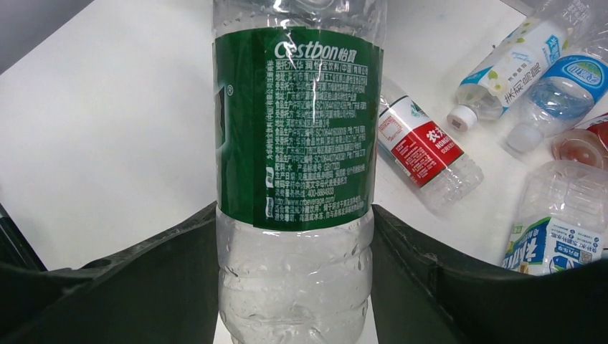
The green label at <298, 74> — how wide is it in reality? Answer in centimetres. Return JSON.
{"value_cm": 5.0}

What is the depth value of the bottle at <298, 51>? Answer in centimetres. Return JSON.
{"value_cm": 8.1}

